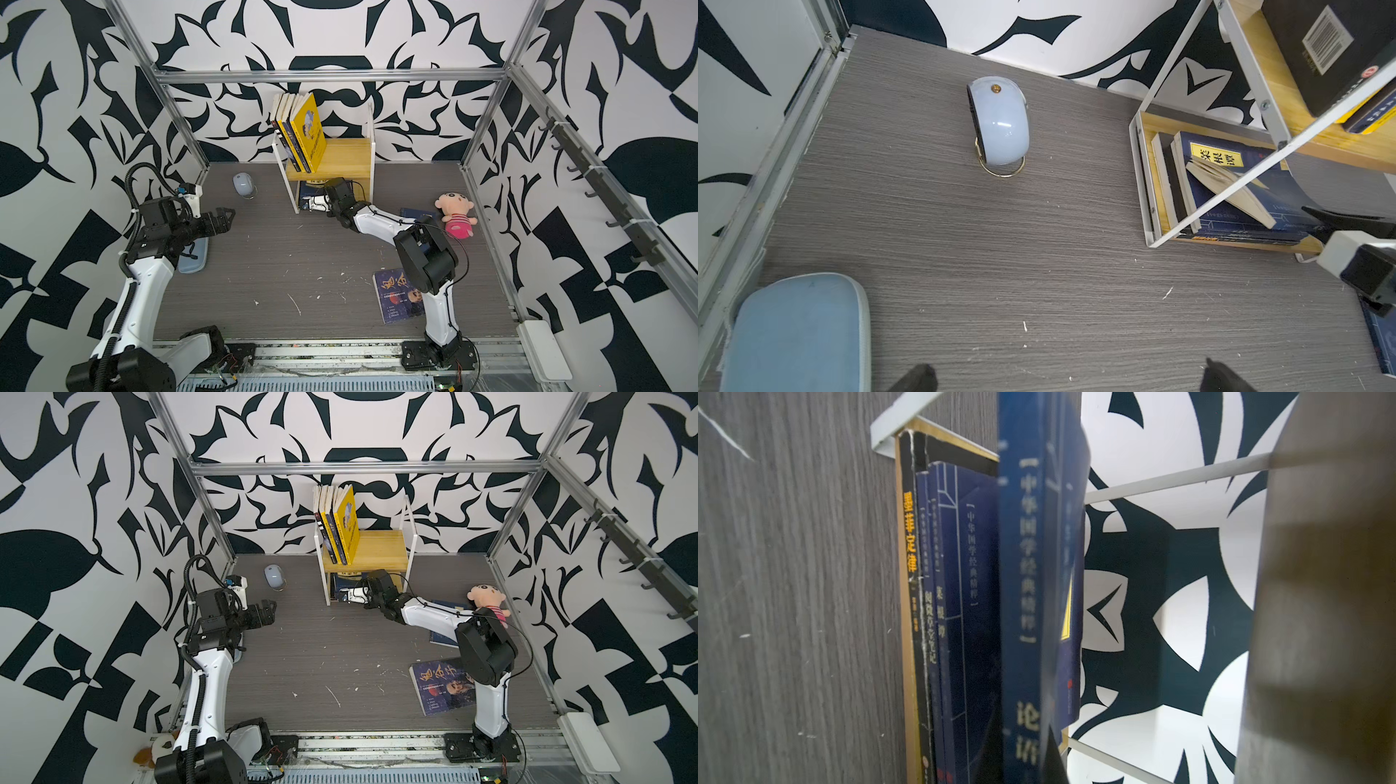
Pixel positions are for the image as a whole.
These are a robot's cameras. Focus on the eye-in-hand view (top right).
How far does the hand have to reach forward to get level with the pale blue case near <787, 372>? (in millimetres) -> 72 millimetres
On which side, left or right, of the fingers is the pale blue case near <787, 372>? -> Left
